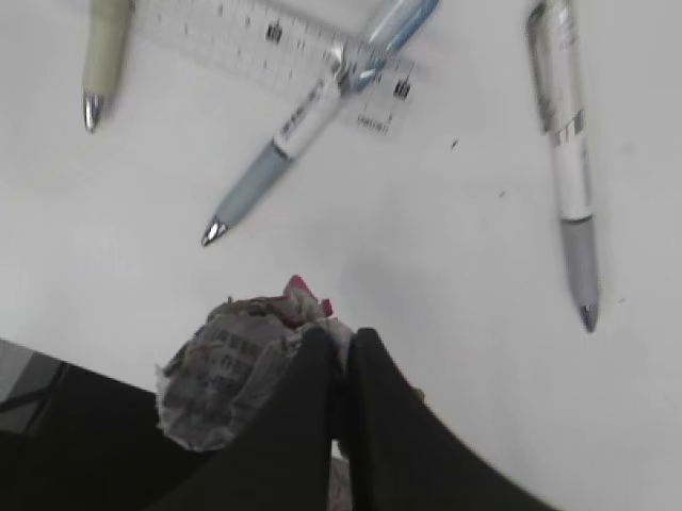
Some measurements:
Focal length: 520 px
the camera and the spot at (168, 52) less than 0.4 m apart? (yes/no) yes
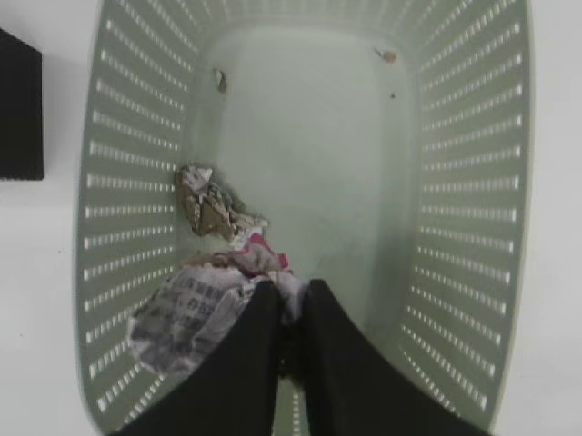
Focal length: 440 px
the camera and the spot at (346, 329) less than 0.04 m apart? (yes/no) no
